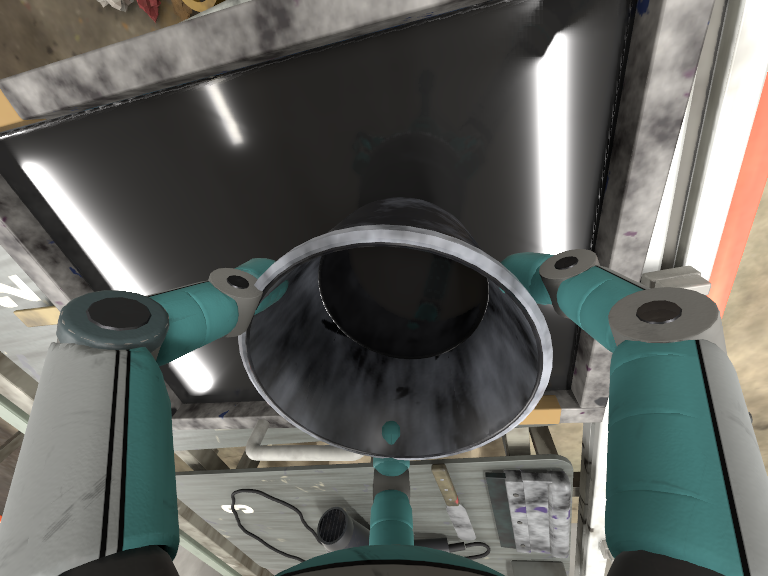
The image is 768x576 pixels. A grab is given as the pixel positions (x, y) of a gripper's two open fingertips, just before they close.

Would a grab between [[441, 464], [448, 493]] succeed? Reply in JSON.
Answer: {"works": false, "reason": "finger_hits_object"}

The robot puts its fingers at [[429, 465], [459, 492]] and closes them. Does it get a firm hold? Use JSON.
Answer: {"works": false, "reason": "finger_hits_object"}

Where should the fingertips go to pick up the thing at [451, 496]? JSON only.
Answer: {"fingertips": [[432, 483], [460, 482]]}

